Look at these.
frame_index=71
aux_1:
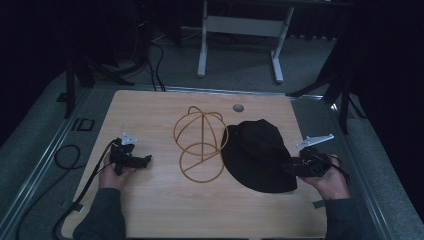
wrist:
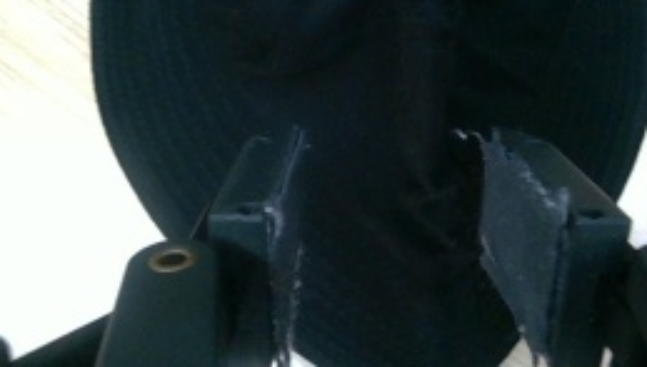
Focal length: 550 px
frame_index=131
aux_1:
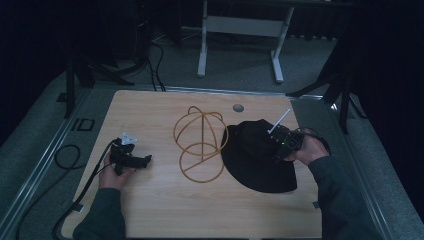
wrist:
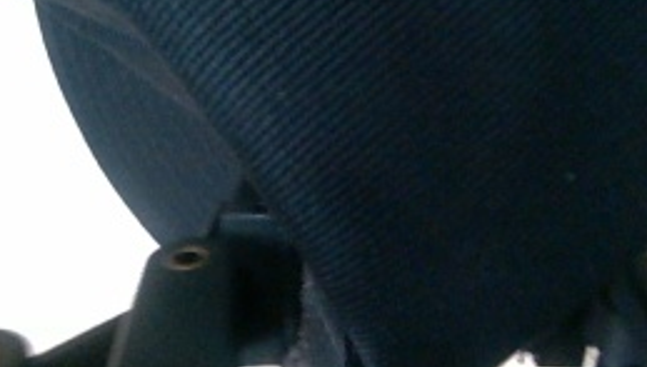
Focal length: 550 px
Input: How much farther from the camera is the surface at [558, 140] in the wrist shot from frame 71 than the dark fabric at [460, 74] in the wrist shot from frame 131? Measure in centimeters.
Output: 15.0 cm
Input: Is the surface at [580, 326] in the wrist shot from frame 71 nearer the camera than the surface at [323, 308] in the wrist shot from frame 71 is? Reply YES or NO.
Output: YES
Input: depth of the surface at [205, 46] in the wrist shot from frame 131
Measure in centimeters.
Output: 6.5 cm
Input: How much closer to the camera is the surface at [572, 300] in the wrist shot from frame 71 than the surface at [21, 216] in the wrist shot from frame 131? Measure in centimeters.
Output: 13.1 cm
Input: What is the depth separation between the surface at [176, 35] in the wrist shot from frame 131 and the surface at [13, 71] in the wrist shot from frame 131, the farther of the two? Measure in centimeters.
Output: 12.8 cm
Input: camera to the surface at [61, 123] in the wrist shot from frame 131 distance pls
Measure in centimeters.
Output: 19.8 cm
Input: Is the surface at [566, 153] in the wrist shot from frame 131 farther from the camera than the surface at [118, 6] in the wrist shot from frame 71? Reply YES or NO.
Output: NO
